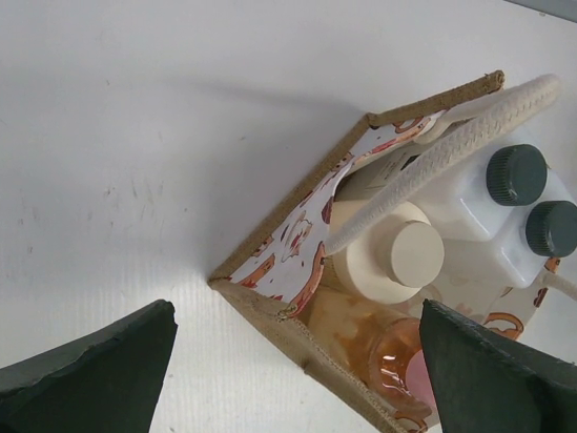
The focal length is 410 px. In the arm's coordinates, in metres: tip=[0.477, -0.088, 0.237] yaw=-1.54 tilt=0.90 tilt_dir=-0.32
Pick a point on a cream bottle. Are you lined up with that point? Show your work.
Cream bottle: at (387, 255)
Going straight down, the gripper lands at: (199, 265)
Error right in the image ≈ 0.081 m
Error up in the image ≈ 0.013 m
Image right, in the arm's axes = (cos(yaw), sin(yaw)) = (cos(-1.54), sin(-1.54)) = (0.031, -1.000)
Image up, in the arm's axes = (-sin(yaw), cos(yaw)) = (1.000, 0.031)
Move = error right · image right + error up · image up = 0.081 · (0.031, -1.000) + 0.013 · (1.000, 0.031) = (0.016, -0.081) m
Target = tip + move = (0.477, -0.088) + (0.016, -0.081) = (0.493, -0.169) m
Length of the move = √(0.016² + (-0.081)²) = 0.083 m
Lined up (within 0.02 m)? 0.083 ≥ 0.02, so no
